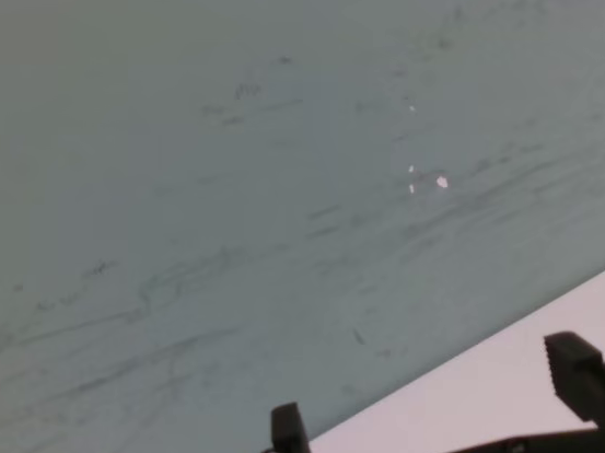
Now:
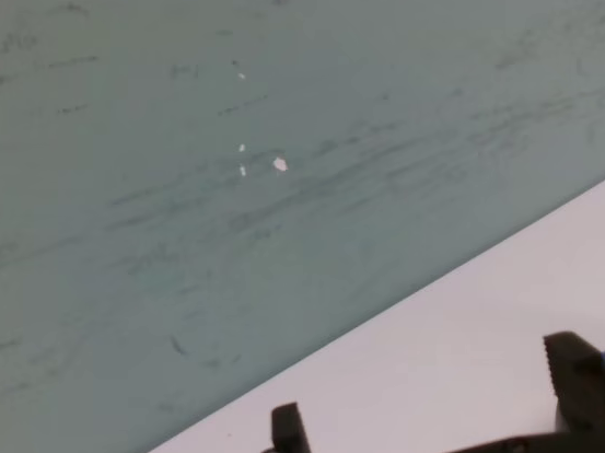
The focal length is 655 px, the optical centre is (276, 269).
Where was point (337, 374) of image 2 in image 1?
[499, 364]
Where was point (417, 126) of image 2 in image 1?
[561, 146]
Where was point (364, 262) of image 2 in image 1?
[514, 268]
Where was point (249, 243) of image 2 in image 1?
[416, 250]
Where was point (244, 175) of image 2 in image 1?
[413, 192]
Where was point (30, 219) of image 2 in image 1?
[250, 230]
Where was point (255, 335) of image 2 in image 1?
[421, 330]
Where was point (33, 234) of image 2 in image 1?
[252, 242]
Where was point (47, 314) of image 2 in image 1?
[261, 307]
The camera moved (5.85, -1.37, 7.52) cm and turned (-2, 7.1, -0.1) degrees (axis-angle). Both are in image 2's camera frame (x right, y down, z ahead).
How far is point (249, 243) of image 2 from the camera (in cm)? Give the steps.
Same point in image 1: (416, 250)
Lens distortion: small
Corrected for the turn = (416, 250) rotated by (2, -7.1, 0.1) degrees = (333, 228)
Parallax in x = 333 - 249 = 84 px
Pixels from centre = 333 - 276 = 57 px
Depth = (focal length * move right - pixels from centre * move ahead) / parallax = (655 * 5.85 - 57 * 7.52) / 84 = (3831.75 - 428.64) / 84 = 3403.11 / 84 = 40.5 cm
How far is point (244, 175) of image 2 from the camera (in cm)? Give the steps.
Same point in image 1: (413, 192)
Lens distortion: small
Corrected for the turn = (413, 192) rotated by (2, -7.1, 0.1) degrees = (331, 170)
Parallax in x = 331 - 244 = 87 px
Pixels from centre = 331 - 276 = 55 px
Depth = (focal length * move right - pixels from centre * move ahead) / parallax = (655 * 5.85 - 55 * 7.52) / 87 = (3831.75 - 413.6) / 87 = 3418.15 / 87 = 39.3 cm
